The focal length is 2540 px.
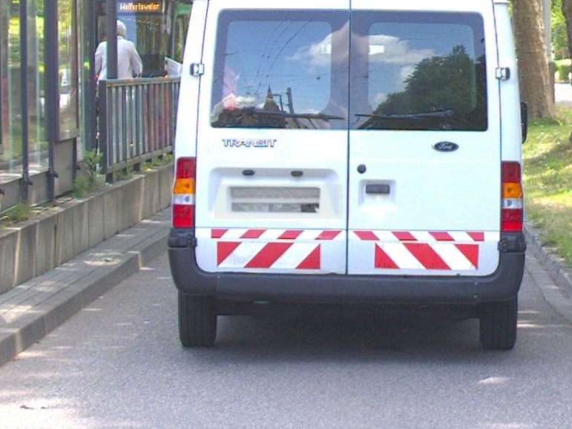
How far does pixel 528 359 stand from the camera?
45.2ft

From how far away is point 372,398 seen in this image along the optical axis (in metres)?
12.8

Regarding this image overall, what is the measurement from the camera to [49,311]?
15540 mm

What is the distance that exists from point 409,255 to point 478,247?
1.17 ft

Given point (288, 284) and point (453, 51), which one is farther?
point (453, 51)

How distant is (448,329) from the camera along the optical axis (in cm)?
1364

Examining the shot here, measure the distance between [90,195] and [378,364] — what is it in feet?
26.4

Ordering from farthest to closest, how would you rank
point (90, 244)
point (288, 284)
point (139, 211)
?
1. point (139, 211)
2. point (90, 244)
3. point (288, 284)

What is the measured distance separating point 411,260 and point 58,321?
2.76 m

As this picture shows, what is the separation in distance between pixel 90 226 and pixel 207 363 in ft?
19.5

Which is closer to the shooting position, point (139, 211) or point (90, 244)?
point (90, 244)

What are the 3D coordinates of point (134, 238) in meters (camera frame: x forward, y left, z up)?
(22.36, 1.32, -0.21)

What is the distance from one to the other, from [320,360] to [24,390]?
6.49 ft

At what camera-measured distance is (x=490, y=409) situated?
12072 millimetres

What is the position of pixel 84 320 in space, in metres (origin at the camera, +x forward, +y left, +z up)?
(15.94, 1.26, -0.65)

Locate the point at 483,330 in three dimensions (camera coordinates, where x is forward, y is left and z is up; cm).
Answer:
(1361, -106, -62)

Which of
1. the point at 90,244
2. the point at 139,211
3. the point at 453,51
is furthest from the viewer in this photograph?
the point at 139,211

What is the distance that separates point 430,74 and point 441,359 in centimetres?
231

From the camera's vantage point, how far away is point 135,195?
889 inches

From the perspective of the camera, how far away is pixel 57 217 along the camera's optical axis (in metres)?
18.3

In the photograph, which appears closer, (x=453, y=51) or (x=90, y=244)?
(x=453, y=51)

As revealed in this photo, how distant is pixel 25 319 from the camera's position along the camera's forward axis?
1504 centimetres

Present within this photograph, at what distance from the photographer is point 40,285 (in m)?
17.0
